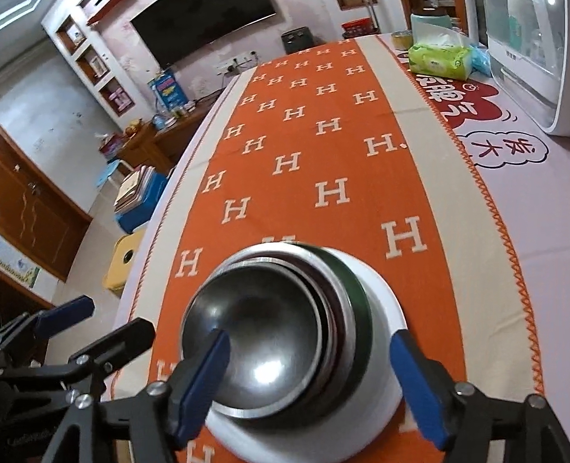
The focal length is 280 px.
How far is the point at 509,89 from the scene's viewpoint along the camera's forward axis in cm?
33.7

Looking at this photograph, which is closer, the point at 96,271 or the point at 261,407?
the point at 261,407

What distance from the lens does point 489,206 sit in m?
0.25

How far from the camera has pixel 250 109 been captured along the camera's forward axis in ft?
2.09

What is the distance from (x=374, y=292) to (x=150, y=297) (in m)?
0.33

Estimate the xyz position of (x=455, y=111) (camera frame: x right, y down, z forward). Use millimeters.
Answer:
(278, -213, 366)

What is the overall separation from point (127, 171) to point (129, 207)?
4.404 ft

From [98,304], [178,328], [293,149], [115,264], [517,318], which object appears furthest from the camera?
[98,304]

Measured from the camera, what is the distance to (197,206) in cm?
46.5

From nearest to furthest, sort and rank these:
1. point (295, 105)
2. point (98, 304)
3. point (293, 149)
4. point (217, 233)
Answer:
point (217, 233) < point (293, 149) < point (295, 105) < point (98, 304)

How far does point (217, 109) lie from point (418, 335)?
30.82 inches

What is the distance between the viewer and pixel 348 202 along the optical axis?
334 mm

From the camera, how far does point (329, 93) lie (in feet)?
1.76

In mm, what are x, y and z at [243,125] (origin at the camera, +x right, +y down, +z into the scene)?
(-99, -245, 594)

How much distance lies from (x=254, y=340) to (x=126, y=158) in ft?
8.50

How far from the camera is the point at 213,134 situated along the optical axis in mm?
634

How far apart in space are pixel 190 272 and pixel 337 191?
233mm

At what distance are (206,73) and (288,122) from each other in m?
2.08

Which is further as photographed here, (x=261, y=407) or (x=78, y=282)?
(x=78, y=282)

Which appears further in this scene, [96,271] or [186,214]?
[96,271]

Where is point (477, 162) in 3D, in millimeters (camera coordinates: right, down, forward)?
(248, -98, 290)

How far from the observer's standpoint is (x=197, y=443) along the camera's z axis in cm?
22.0

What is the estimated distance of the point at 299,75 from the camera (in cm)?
67.5
